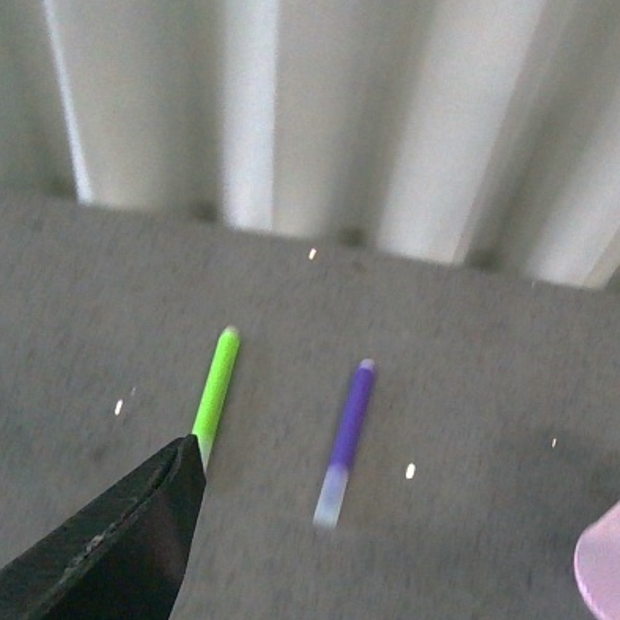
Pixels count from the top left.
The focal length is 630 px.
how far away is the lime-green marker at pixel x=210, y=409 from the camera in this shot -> 43.4 centimetres
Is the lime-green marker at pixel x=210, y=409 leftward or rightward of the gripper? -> left
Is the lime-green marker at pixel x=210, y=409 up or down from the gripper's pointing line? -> down
